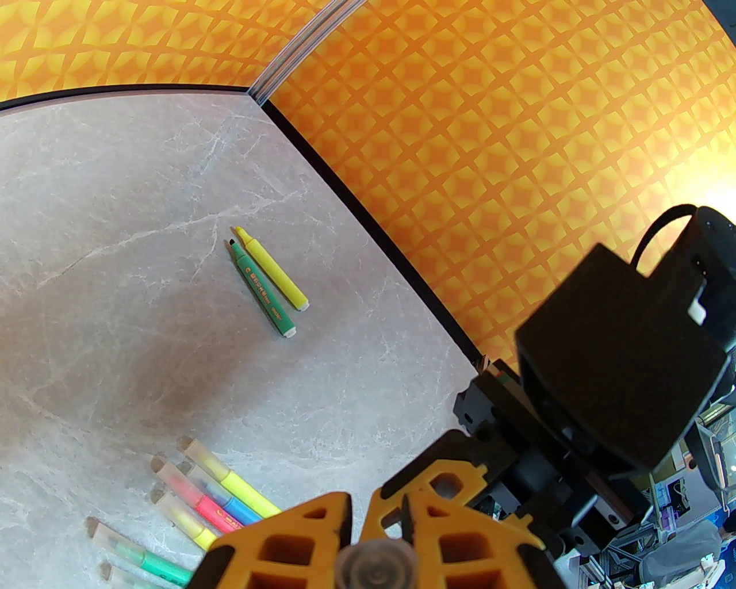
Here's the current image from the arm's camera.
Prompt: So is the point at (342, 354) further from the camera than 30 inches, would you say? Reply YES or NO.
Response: NO

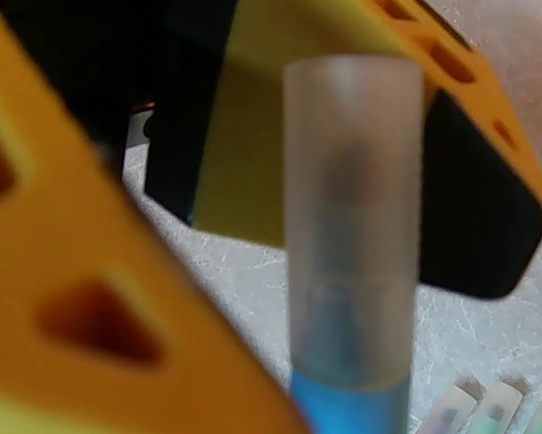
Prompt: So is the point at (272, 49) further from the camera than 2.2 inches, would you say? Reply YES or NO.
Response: YES

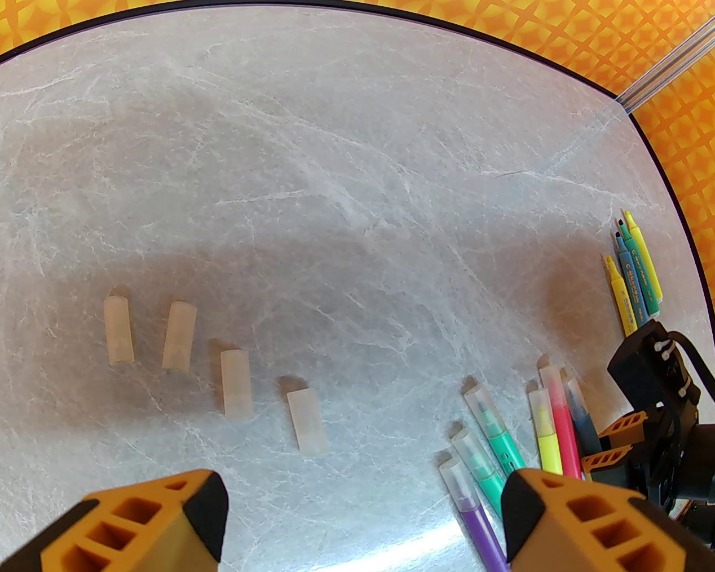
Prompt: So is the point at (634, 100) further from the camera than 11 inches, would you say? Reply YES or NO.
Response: YES

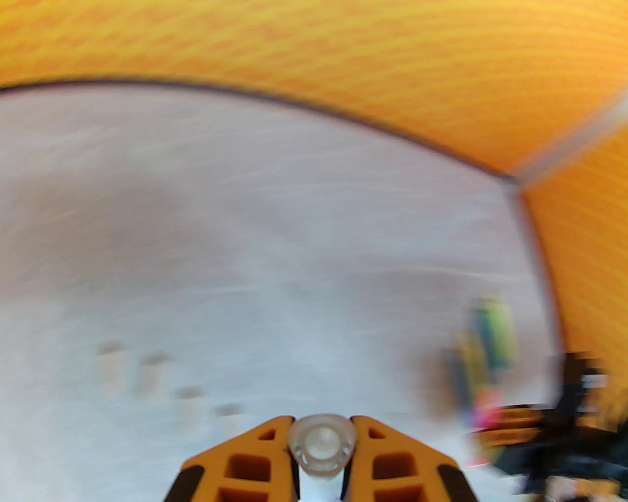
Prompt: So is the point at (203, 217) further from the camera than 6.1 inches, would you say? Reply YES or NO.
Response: YES

